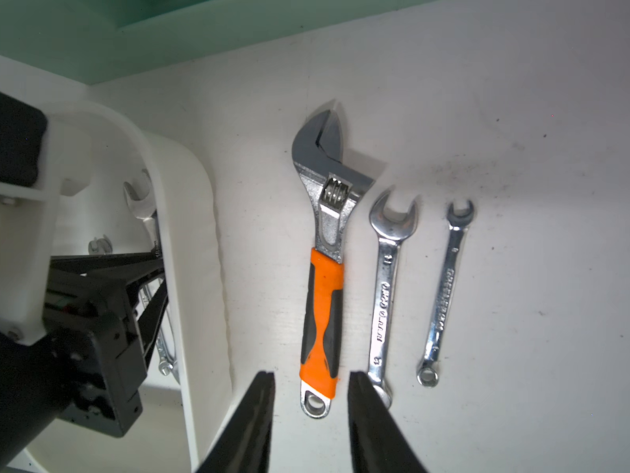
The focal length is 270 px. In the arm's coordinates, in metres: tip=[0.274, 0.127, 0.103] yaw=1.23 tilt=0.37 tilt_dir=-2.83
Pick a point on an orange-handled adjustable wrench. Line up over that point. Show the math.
Orange-handled adjustable wrench: at (324, 303)
Spot straight below the gripper: (334, 294)
Offset right in the picture ≈ -0.006 m
Offset up in the picture ≈ -0.006 m
Picture right, in the arm's axes = (cos(yaw), sin(yaw)) = (cos(1.23), sin(1.23)) = (0.334, 0.942)
Picture up, in the arm's axes = (-sin(yaw), cos(yaw)) = (-0.942, 0.334)
Move = offset right × picture right + offset up × picture up = -0.006 × (0.334, 0.942) + (-0.006) × (-0.942, 0.334) = (0.004, -0.008) m
Target = tip + move = (0.274, 0.127) + (0.004, -0.008) = (0.278, 0.119) m
Distance to move = √(0.004² + (-0.008)²) = 0.009 m
Lined up to begin with (within 0.02 m)? 0.009 < 0.02, so yes
